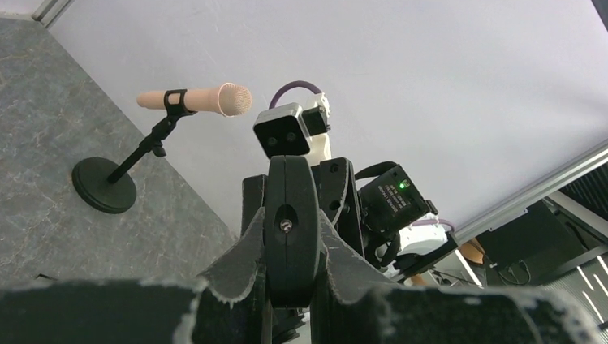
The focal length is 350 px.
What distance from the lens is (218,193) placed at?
0.89 metres

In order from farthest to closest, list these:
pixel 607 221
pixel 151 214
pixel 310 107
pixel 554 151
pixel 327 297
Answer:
pixel 607 221 > pixel 554 151 > pixel 151 214 > pixel 310 107 > pixel 327 297

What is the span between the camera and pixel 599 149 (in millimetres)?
809

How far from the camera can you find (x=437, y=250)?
22.60 inches

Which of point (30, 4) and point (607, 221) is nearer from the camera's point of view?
point (30, 4)

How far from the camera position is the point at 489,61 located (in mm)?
769

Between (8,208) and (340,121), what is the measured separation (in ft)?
2.08

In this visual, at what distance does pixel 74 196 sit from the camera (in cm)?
55.6

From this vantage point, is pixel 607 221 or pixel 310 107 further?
pixel 607 221

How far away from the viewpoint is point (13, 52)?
629 mm

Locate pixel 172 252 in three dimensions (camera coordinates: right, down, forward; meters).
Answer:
(-0.254, 0.155, 0.667)

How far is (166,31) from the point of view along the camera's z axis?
0.78 m

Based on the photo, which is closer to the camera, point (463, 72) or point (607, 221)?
point (463, 72)

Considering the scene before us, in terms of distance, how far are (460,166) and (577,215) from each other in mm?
4304

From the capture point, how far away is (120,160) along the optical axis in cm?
69.9

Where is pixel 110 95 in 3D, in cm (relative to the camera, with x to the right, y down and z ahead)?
(-45.0, -17.9, 79.9)

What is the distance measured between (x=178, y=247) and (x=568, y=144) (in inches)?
35.52

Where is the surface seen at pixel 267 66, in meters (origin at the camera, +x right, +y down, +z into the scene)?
(-0.084, -0.243, 0.798)

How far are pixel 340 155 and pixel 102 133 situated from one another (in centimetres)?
52.5

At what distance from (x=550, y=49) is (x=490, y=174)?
11.75 inches

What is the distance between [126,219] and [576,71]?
97.6cm

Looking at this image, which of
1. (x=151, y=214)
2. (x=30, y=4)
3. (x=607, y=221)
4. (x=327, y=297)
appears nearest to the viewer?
(x=327, y=297)

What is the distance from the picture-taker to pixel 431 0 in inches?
28.95
